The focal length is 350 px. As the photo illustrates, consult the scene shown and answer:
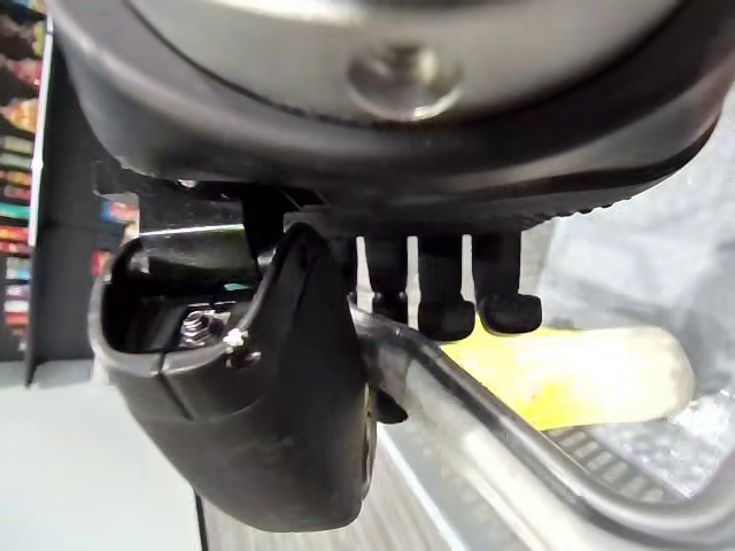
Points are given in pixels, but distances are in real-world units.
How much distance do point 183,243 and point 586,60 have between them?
0.215 feet

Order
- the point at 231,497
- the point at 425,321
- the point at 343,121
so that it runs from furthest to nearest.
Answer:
1. the point at 425,321
2. the point at 231,497
3. the point at 343,121

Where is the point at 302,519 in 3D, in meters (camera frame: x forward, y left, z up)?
(0.081, 0.017, -0.056)

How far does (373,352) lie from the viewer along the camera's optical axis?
0.322 ft

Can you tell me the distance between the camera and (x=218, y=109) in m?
0.046

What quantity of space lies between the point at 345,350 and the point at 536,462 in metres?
0.047

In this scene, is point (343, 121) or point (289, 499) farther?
point (289, 499)

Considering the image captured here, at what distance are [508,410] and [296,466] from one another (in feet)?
0.159

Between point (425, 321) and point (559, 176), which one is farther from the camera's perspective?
point (425, 321)

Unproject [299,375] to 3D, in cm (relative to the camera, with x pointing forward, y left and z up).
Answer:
(6.0, 1.3, -1.7)

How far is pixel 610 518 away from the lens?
2.58 inches

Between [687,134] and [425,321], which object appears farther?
[425,321]

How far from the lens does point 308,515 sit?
8.0cm

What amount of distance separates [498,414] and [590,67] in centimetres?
6.9

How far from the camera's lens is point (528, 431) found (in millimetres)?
78

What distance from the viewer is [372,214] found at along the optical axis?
7.1 cm

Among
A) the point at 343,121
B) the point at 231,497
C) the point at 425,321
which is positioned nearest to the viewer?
the point at 343,121

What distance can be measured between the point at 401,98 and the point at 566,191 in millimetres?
35

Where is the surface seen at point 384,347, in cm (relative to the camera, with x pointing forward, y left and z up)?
(9.7, -0.3, -1.9)

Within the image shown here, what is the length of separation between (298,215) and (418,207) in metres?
0.026

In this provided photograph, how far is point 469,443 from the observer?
8.0 centimetres

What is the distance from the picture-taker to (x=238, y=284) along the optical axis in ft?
0.205

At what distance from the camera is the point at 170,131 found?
0.048m
